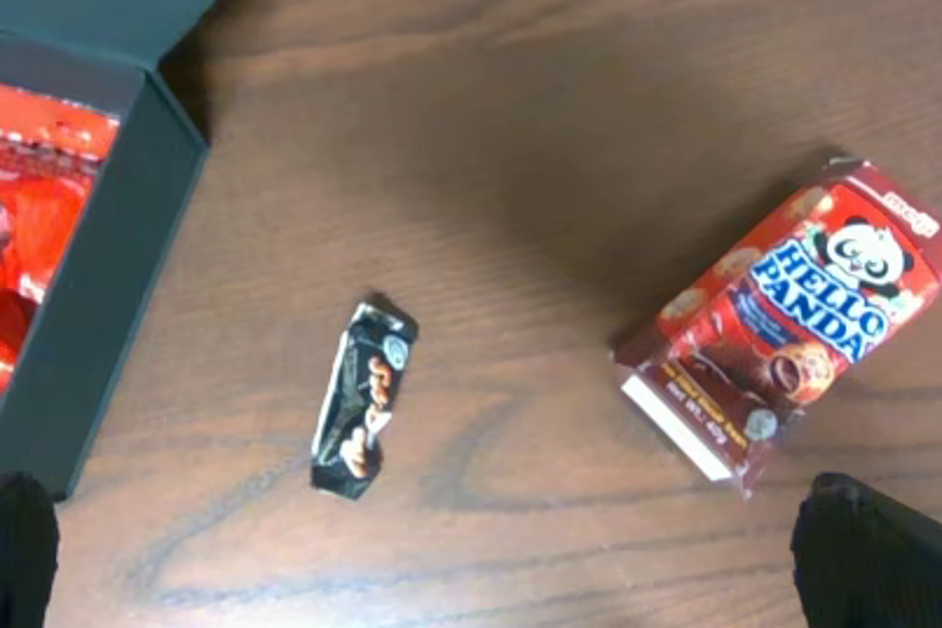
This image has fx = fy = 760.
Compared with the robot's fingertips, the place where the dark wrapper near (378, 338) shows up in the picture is higher.
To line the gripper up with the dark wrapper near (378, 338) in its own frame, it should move 2.1cm to the left and 10.2cm down.
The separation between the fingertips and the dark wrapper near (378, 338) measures 24.3cm.
